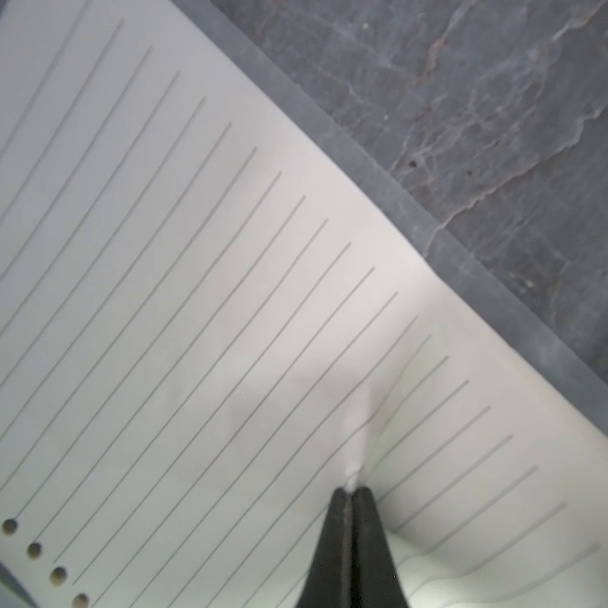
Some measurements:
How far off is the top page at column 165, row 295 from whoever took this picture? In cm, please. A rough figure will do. It's about 9 centimeters away.
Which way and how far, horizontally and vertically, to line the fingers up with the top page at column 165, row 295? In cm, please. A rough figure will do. 5 centimeters left and 5 centimeters up.
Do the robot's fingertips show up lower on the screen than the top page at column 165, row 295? Yes.
